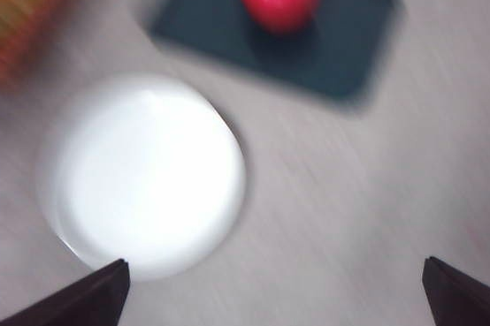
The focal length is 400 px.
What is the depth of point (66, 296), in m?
0.097
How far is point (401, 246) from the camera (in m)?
0.368
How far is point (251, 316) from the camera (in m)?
0.350
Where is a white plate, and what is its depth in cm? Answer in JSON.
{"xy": [141, 178], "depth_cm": 39.8}
